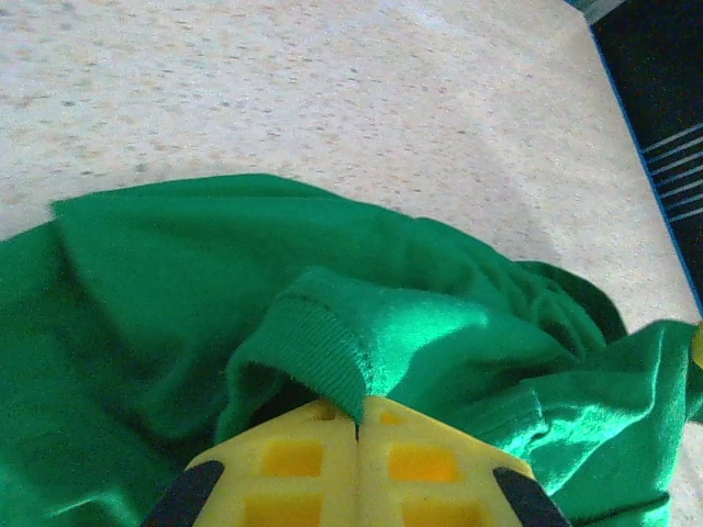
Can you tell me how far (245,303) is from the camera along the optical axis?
159 mm

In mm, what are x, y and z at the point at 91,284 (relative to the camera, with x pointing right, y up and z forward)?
(-83, -7, 136)

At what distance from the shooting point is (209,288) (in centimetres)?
15.5

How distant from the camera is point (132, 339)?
135mm

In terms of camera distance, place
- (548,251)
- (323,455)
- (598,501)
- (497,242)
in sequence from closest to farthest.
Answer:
1. (323,455)
2. (598,501)
3. (497,242)
4. (548,251)

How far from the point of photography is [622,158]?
0.554 m

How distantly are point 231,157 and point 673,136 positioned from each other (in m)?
0.657

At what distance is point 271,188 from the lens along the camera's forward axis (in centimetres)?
19.8

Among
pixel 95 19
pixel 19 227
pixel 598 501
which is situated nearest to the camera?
pixel 19 227

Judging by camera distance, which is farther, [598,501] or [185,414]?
[598,501]

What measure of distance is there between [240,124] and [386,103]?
12.2cm

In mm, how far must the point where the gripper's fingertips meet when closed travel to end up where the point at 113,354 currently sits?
90

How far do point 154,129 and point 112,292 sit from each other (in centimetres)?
10.0

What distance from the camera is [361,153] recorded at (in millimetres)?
279

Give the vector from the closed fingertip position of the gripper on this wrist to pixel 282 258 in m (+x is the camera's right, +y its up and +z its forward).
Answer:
(-0.029, 0.036, 0.083)

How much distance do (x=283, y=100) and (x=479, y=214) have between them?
0.562 feet

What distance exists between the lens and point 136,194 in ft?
0.517

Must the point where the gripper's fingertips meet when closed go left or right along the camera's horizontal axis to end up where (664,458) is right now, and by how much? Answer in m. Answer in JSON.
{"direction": "right", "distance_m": 0.136}

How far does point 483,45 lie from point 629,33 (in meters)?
0.384

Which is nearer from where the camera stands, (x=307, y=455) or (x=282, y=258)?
(x=307, y=455)

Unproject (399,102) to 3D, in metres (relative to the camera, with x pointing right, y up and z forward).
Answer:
(0.036, 0.120, 0.318)

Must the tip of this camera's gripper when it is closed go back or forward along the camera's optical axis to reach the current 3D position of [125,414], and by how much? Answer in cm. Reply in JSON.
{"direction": "forward", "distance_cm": 3.9}

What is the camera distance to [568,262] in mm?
390

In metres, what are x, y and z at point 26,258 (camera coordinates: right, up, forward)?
(-0.101, 0.001, 0.132)

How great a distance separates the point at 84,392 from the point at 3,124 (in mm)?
115

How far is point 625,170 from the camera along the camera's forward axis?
21.55 inches

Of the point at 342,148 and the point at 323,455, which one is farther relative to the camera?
the point at 342,148
